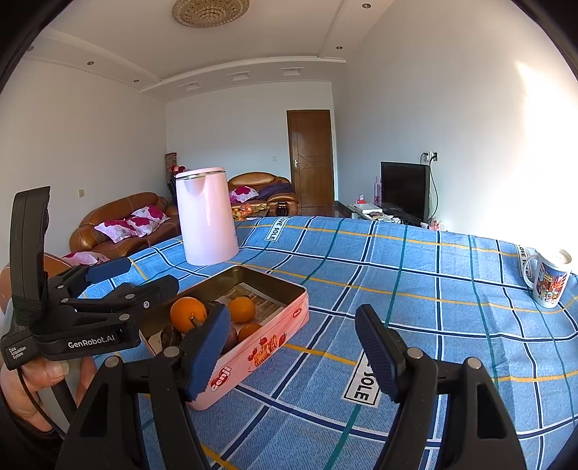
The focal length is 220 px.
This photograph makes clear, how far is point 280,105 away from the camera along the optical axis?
3736 millimetres

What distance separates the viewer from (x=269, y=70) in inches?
117.78

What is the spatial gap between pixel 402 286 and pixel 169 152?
487.5 centimetres

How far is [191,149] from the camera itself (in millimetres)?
3847

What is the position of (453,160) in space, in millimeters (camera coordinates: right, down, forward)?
(1137, -623, 1162)

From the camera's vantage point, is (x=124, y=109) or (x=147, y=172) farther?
(x=147, y=172)

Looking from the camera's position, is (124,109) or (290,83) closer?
(124,109)

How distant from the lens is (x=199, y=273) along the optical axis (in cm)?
43.7

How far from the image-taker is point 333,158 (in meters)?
4.25

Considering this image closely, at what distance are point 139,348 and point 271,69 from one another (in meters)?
4.29

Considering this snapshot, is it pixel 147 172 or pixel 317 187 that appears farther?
pixel 317 187

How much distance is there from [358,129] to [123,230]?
332.3 centimetres

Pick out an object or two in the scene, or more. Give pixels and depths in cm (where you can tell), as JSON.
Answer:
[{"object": "printed pictures", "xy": [253, 353], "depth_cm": 21.1}, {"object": "printed mug", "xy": [549, 278]}]

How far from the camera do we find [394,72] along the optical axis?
1.52 m

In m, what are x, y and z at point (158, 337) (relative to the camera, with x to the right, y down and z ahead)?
(-0.189, 0.125, 0.254)

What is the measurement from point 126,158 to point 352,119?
3653mm

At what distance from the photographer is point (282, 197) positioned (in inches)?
136.18

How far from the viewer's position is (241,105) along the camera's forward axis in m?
3.64
